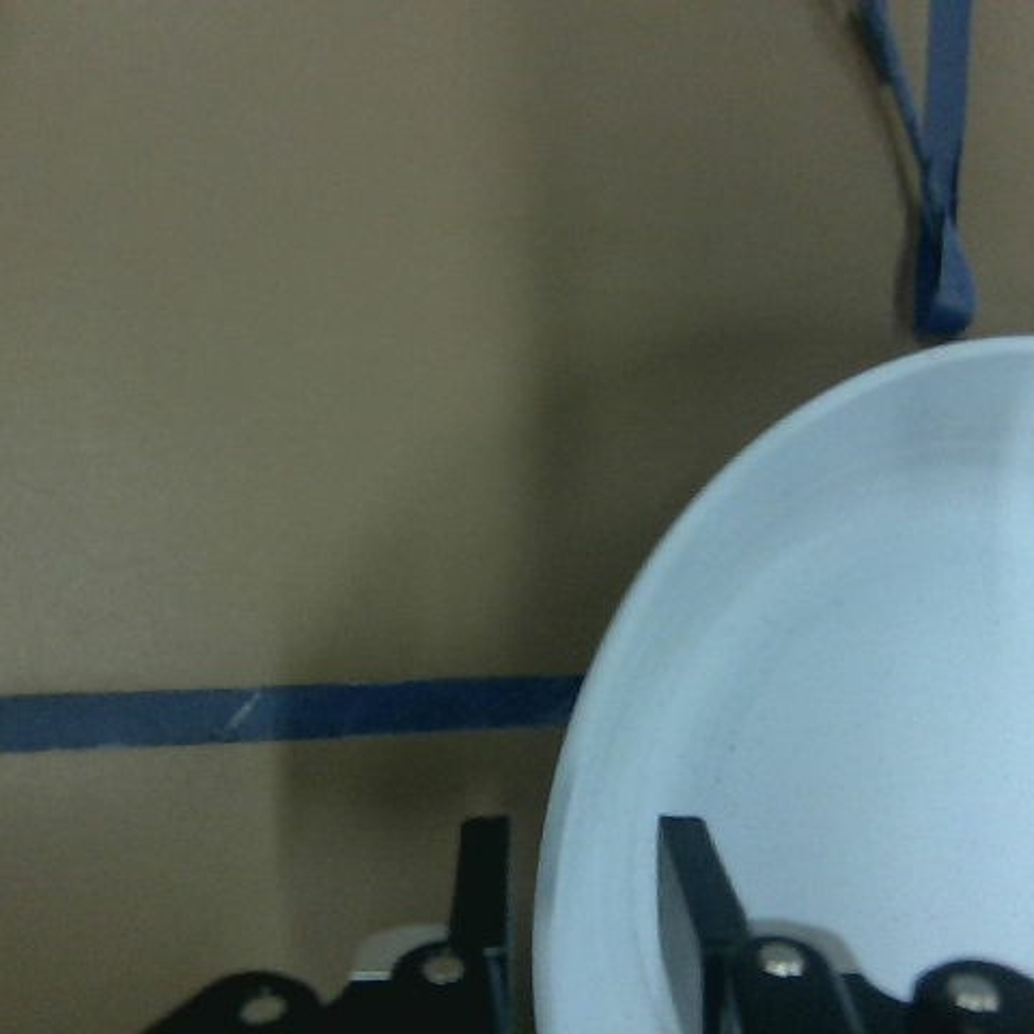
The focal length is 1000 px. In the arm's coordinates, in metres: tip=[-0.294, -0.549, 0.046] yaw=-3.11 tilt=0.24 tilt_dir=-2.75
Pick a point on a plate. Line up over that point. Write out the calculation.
Plate: at (895, 658)
Spot straight below the gripper: (582, 878)
Error right in the image ≈ 0.078 m
Error up in the image ≈ 0.027 m
Image right, in the arm's axes = (cos(yaw), sin(yaw)) = (cos(-3.11), sin(-3.11)) = (-1.000, -0.032)
Image up, in the arm's axes = (-sin(yaw), cos(yaw)) = (0.032, -1.000)
Move = error right × image right + error up × image up = 0.078 × (-1.000, -0.032) + 0.027 × (0.032, -1.000) = (-0.077, -0.029) m
New position = tip + move = (-0.294, -0.549) + (-0.077, -0.029) = (-0.371, -0.578) m
Distance to move = √((-0.077)² + (-0.029)²) = 0.082 m
Lined up to begin with (within 0.02 m)? 0.082 ≥ 0.02, so no
